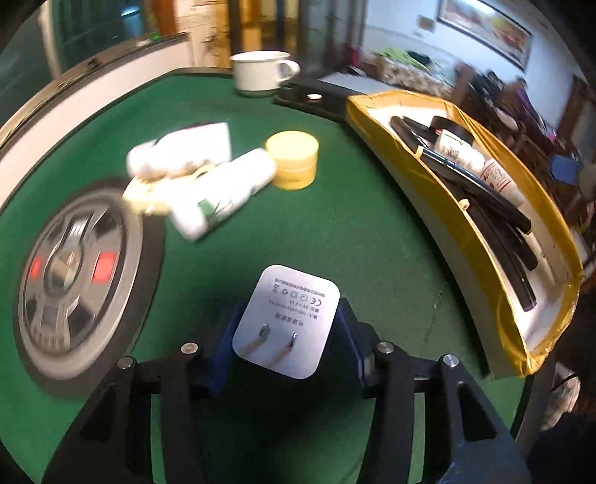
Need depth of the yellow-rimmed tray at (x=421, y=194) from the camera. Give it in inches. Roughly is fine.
6 inches
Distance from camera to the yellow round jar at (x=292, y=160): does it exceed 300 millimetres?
nope
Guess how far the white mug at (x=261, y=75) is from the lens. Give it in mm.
258 millimetres
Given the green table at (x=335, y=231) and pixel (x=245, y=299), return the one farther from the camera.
the green table at (x=335, y=231)
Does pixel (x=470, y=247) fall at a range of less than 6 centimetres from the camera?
nope
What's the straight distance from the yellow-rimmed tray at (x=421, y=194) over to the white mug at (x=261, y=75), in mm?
268 millimetres
